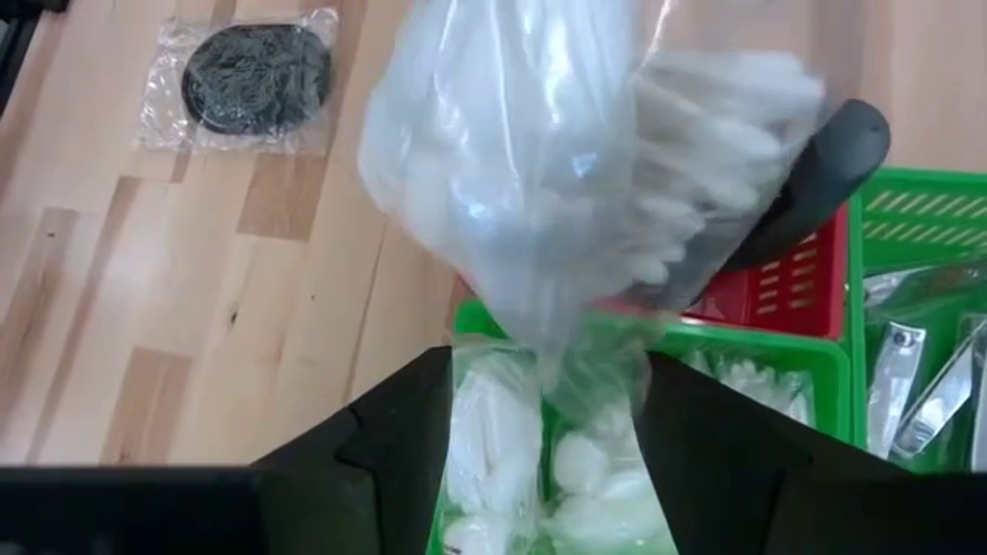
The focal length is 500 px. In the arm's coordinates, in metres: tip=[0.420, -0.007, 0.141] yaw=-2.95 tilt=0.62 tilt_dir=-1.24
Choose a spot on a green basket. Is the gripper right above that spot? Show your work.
Green basket: pixel (509, 478)
Going straight down, the gripper lands at: (542, 383)
Error right in the image ≈ -0.013 m
Error up in the image ≈ -0.033 m
Image right, in the arm's axes = (cos(yaw), sin(yaw)) = (cos(-2.95), sin(-2.95)) = (-0.982, -0.190)
Image up, in the arm's axes = (-sin(yaw), cos(yaw)) = (0.190, -0.982)
Move = error right · image right + error up · image up = -0.013 · (-0.982, -0.190) + (-0.033) · (0.190, -0.982) = (0.006, 0.035) m
Goal = tip + move = (0.420, -0.007) + (0.006, 0.035) = (0.426, 0.028) m
Distance to move = √(0.006² + 0.035²) = 0.036 m
Lined up (within 0.02 m)? 0.036 ≥ 0.02, so no
